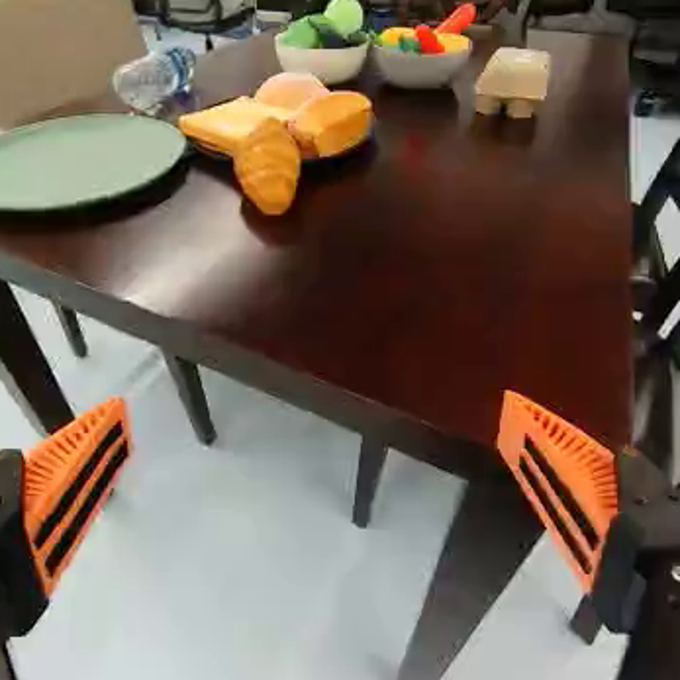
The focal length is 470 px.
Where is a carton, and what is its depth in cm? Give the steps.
Position in the image: (514, 85)
Edges: (477, 80), (547, 85)
Apparent span = √((547 - 477)² + (85 - 80)²) = 70 px
True span ≈ 9.2 cm
Distance = focal length · true span / apparent span = 470 · 9.2 / 70 = 61.8 cm
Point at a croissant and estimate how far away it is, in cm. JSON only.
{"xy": [267, 167], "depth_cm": 45.3}
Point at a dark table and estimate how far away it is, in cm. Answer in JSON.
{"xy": [394, 298], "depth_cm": 36.4}
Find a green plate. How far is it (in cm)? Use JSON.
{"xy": [65, 163], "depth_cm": 54.7}
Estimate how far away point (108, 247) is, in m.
0.419
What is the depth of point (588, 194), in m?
0.486
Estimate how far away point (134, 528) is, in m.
0.930
